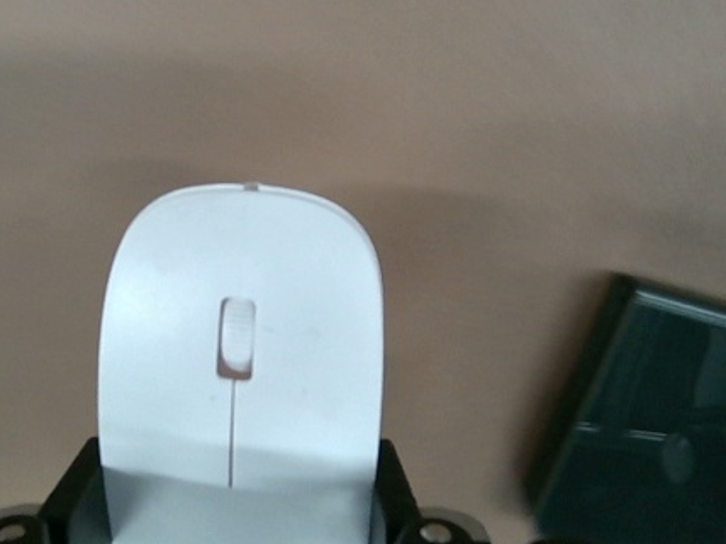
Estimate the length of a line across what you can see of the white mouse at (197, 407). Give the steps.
Actual size ~ 5.4 cm
Edges: (98, 402), (379, 418)
Size in the image = sqrt((379 - 98)**2 + (418 - 402)**2) = 281 px
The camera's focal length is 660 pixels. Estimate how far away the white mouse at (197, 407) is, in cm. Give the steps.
Depth = focal length * actual size / size in the image = 660 * 5.4 / 281 = 12.7 cm
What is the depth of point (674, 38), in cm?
16.2
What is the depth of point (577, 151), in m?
0.173
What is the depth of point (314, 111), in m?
0.181
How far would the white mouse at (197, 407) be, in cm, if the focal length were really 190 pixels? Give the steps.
Depth = focal length * actual size / size in the image = 190 * 5.4 / 281 = 3.7 cm
